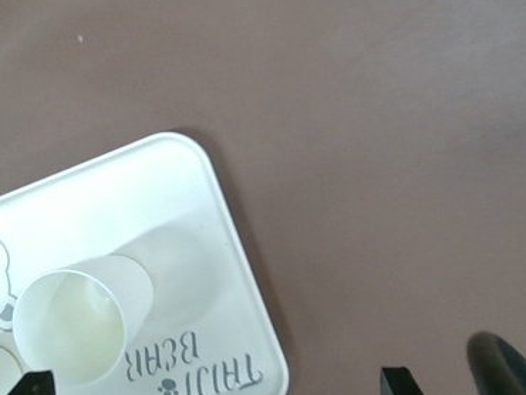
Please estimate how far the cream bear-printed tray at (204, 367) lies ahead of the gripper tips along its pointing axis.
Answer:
24.3 centimeters.
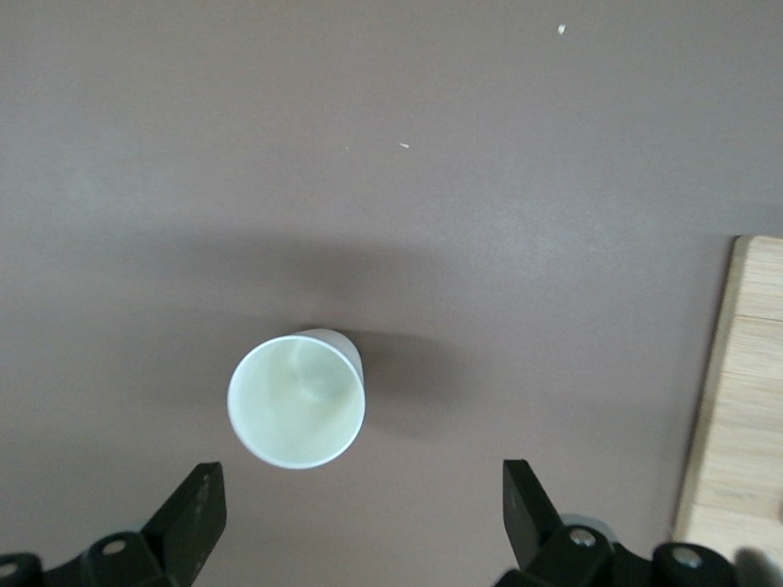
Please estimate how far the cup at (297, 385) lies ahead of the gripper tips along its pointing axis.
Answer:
17.6 centimeters.
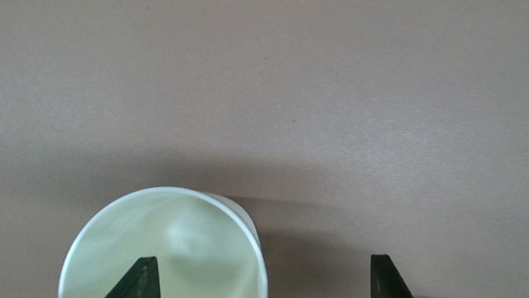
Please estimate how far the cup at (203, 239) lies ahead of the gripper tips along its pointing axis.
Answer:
4.5 centimeters.
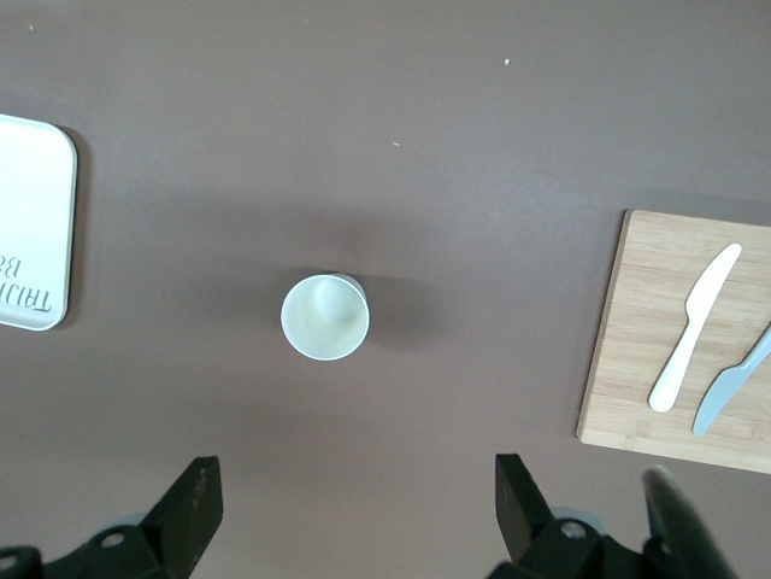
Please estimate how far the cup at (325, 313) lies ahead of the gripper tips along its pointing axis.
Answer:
32.5 centimeters.
